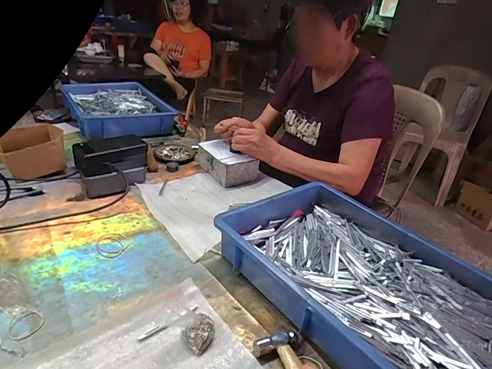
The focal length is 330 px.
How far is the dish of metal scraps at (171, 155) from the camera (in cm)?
94.6
